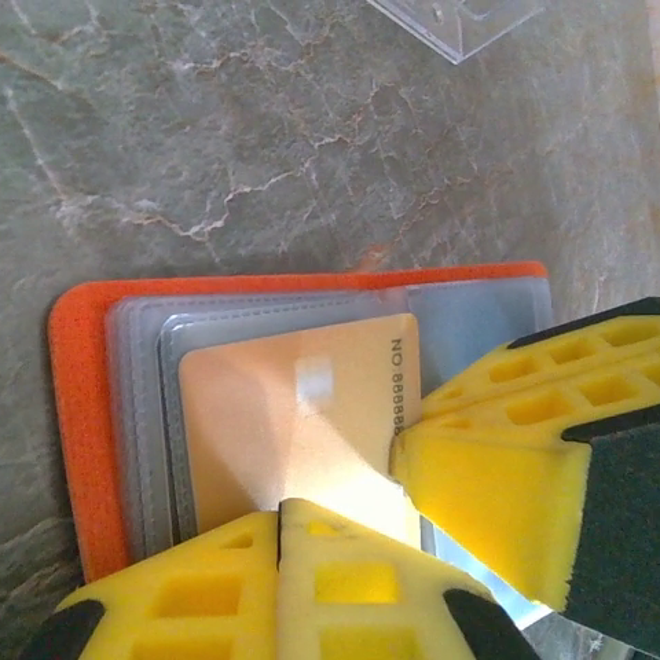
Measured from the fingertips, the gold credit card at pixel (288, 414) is 20 millimetres away.
